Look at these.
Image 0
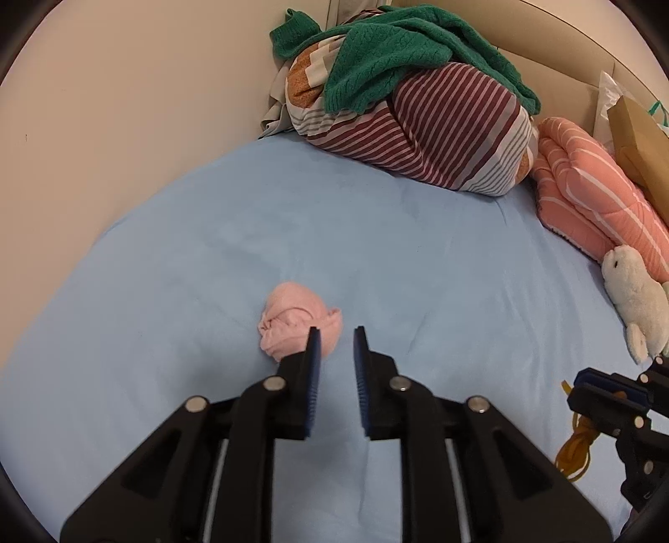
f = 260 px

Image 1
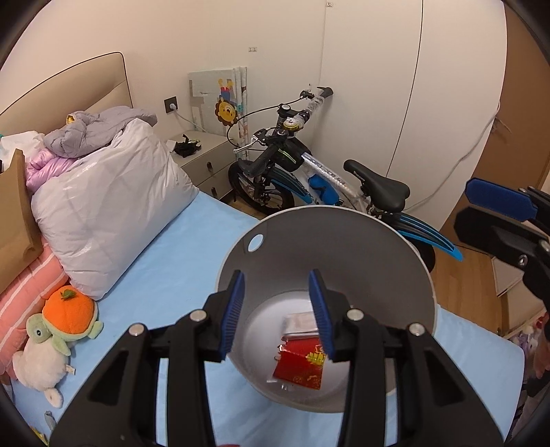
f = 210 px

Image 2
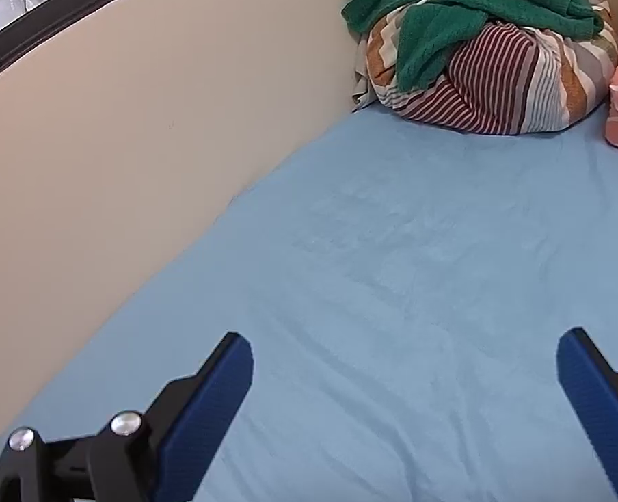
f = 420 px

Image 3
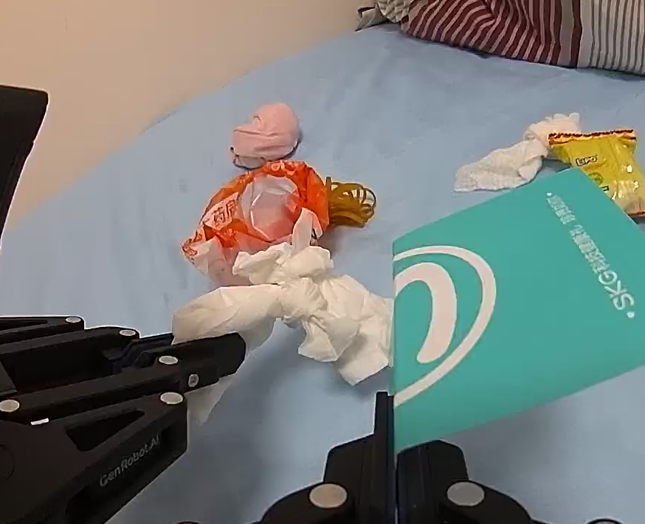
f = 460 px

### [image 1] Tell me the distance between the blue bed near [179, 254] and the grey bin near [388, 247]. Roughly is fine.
The real-world distance between the blue bed near [179, 254] and the grey bin near [388, 247] is approximately 0.50 m.

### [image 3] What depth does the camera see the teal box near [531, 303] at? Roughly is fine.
The distance from the camera to the teal box near [531, 303] is 0.09 m.

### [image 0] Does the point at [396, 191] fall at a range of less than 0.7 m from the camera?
Yep.

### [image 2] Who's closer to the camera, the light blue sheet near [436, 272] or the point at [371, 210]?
The nearer to the camera, of the light blue sheet near [436, 272] and the point at [371, 210], is the light blue sheet near [436, 272].

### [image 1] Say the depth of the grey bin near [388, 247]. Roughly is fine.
The grey bin near [388, 247] sits 0.24 m from the camera.

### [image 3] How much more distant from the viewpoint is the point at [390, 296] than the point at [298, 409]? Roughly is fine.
The point at [390, 296] sits deeper in the scene than the point at [298, 409], by 0.04 m.

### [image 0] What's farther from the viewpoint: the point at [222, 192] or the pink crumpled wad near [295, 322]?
Of the point at [222, 192] and the pink crumpled wad near [295, 322], the more distant from the viewpoint is the point at [222, 192].

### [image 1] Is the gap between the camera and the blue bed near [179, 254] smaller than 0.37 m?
Nope.

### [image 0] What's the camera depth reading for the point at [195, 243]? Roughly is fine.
Looking through the camera, the point at [195, 243] is about 0.28 m away.

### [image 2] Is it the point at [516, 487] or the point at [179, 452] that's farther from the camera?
Out of the point at [516, 487] and the point at [179, 452], the one further from the camera is the point at [516, 487].

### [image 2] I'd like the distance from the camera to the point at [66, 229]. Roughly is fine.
Along the camera's viewing axis, the point at [66, 229] is 0.67 m out.

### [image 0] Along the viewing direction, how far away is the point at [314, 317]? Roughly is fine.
Measured from the camera, the point at [314, 317] is 0.18 m away.

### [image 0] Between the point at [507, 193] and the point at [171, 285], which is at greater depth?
Of the point at [507, 193] and the point at [171, 285], the more remote from the camera is the point at [507, 193].

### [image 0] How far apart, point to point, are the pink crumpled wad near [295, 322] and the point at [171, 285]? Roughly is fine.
The pink crumpled wad near [295, 322] and the point at [171, 285] are 0.16 m apart.

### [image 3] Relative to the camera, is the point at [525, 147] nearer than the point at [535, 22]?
Yep.

